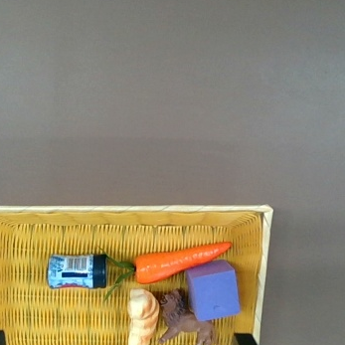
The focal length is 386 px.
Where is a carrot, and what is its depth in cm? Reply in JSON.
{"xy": [181, 261], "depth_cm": 53.6}
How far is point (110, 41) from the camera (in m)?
0.514
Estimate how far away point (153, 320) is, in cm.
52.8
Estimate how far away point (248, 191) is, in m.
0.554
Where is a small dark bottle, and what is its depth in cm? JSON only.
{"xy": [75, 270], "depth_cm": 51.5}
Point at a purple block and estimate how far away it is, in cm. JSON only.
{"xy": [214, 291], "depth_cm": 50.9}
